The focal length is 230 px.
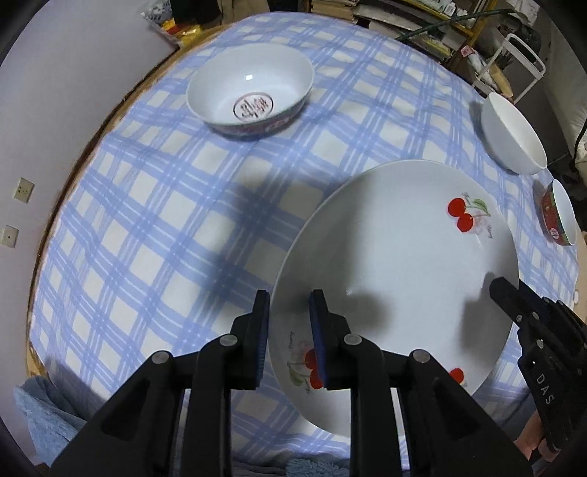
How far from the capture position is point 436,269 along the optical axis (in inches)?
5.76

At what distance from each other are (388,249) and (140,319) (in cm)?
21.2

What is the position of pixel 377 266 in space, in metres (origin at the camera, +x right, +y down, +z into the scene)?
(0.059, 0.019, 0.146)

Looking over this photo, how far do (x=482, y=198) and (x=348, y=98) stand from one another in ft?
0.553

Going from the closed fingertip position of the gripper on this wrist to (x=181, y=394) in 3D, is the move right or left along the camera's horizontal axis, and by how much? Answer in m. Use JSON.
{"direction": "left", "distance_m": 0.038}

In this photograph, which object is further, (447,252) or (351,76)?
(351,76)

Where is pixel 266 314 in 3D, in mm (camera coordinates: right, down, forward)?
(-12, 36, 105)

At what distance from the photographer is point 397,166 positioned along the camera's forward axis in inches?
5.03

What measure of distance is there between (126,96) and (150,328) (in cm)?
110.2

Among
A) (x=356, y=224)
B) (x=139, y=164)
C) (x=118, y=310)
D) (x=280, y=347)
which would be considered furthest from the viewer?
(x=139, y=164)

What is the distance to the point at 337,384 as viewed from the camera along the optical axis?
0.215ft

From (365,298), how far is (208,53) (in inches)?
15.07

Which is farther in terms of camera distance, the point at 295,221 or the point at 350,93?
the point at 350,93

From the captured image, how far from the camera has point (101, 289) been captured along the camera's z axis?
164 millimetres

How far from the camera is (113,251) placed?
0.567ft

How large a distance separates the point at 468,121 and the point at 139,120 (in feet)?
1.478

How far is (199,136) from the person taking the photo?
19.9 centimetres

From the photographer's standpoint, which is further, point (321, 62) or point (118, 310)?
point (321, 62)

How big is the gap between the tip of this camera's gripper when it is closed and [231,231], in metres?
0.078

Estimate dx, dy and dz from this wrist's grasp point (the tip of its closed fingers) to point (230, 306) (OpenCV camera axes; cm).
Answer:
(-4.7, 1.8, 3.7)

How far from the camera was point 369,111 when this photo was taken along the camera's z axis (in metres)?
0.204

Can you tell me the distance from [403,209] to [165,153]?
224 millimetres

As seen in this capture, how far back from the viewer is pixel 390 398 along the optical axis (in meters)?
0.048

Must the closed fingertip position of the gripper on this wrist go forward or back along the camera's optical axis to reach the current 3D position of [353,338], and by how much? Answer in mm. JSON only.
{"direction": "back", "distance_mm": 52}

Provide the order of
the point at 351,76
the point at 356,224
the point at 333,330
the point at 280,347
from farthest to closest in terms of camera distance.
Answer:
the point at 351,76 → the point at 356,224 → the point at 280,347 → the point at 333,330

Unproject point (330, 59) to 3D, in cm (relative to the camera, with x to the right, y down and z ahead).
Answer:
(5.2, -23.7, 22.7)

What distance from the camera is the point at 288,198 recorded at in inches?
7.28
